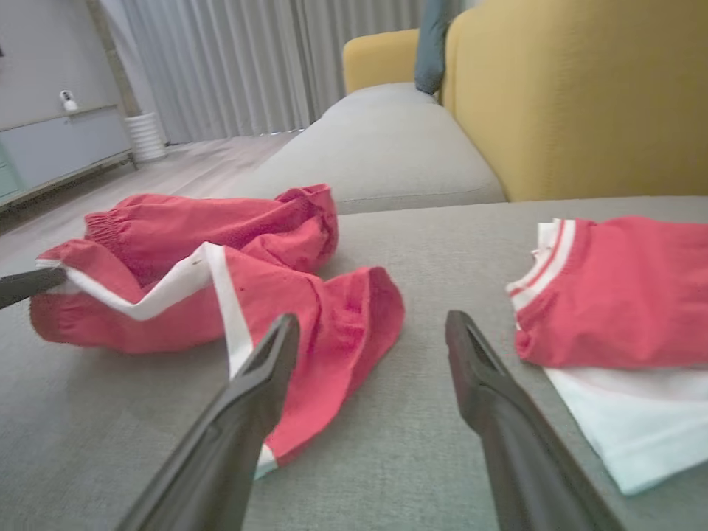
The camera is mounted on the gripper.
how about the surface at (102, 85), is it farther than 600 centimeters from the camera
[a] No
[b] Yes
a
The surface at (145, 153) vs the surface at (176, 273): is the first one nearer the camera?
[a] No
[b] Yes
a
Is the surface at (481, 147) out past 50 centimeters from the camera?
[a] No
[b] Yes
b
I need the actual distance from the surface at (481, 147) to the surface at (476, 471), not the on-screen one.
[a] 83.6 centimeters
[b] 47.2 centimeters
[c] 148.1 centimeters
a
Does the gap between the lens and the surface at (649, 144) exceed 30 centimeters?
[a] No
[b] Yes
b
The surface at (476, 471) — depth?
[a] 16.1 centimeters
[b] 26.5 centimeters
a
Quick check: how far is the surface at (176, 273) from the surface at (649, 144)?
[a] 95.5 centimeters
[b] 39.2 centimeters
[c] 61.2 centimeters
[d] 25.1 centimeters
c
